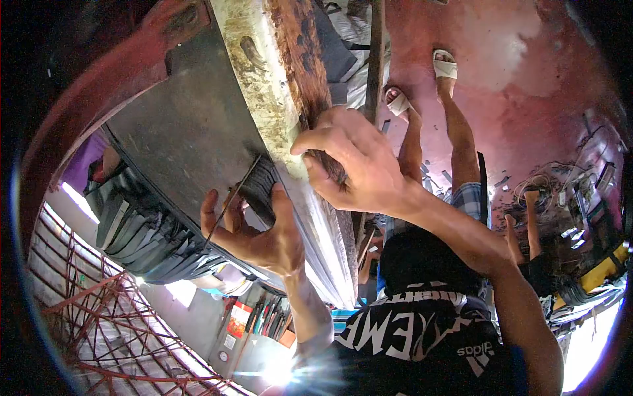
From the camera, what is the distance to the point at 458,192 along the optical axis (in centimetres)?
46.8

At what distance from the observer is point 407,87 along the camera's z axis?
2.557 feet

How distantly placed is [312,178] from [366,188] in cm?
5.3

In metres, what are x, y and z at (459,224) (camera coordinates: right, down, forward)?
(0.172, 0.034, 0.225)

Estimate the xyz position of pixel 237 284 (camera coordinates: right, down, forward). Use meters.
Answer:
(-0.659, 0.626, 1.283)

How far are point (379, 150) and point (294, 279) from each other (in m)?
0.180

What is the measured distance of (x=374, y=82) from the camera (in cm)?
44.2

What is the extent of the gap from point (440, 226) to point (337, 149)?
173 mm

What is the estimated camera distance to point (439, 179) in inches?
47.03

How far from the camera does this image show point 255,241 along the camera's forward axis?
200 mm

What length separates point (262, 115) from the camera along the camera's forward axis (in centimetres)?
16.0

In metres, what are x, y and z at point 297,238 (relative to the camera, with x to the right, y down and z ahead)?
(-0.033, 0.043, 0.216)

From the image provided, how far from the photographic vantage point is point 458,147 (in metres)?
0.537

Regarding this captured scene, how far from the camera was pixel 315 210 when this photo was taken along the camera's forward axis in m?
0.283

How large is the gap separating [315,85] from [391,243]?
454 mm

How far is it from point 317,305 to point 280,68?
0.322 m

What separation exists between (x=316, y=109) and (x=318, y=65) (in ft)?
0.168

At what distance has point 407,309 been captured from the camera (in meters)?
0.259
